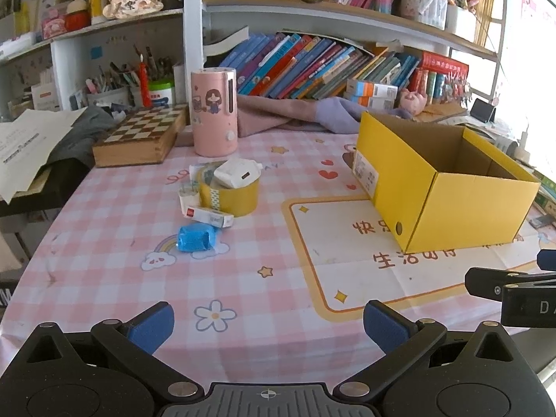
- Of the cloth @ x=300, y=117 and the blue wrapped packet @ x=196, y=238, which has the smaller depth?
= blue wrapped packet
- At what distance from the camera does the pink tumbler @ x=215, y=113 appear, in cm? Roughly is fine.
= 48
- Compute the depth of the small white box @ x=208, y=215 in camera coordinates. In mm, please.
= 352
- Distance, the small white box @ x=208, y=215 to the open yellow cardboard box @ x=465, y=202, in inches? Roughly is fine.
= 12
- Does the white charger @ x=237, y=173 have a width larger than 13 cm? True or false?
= false
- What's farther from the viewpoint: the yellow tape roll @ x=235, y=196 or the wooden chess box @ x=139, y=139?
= wooden chess box
